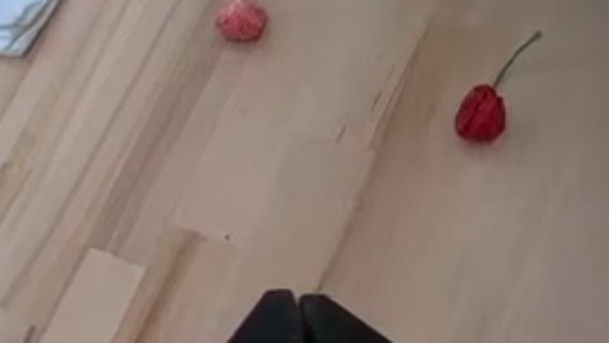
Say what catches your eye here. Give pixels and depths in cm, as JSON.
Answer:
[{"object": "stem", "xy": [510, 62], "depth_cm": 36.0}]

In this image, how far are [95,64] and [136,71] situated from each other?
0.03 meters

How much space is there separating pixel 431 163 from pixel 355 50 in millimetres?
82

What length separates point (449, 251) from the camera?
0.33m

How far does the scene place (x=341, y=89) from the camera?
385 mm

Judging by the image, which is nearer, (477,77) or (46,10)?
(477,77)

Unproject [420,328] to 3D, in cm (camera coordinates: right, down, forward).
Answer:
(4.8, 6.7, 31.5)

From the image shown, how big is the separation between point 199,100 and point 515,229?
187 millimetres

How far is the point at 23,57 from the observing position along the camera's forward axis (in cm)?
48.5

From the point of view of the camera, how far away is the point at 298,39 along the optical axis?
1.347 feet

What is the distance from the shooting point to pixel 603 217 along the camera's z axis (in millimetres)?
312

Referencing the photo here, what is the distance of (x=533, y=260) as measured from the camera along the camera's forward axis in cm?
31.3

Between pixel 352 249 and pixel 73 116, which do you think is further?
pixel 73 116

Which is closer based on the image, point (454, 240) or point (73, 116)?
point (454, 240)

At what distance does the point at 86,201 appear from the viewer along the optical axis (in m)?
0.41

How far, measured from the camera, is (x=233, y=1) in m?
0.41

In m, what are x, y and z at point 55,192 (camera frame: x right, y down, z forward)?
(-0.148, 0.013, 0.419)

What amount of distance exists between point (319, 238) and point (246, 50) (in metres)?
0.13
